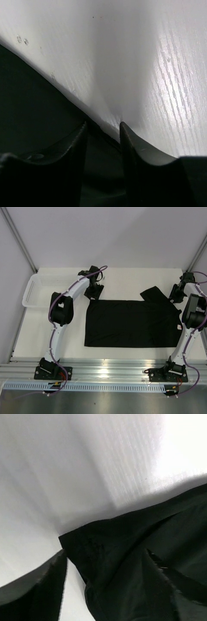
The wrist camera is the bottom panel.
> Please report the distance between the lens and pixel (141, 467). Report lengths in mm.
Roughly 138 mm.
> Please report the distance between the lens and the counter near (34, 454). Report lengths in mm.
It's roughly 131 mm from the lens.
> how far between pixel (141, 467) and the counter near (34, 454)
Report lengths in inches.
That's roughly 2.5 in.
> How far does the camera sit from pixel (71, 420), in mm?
Estimated at 123 mm.
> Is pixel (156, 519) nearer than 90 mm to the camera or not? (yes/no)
no
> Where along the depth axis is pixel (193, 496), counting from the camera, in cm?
The camera is 14.7 cm from pixel (193, 496).
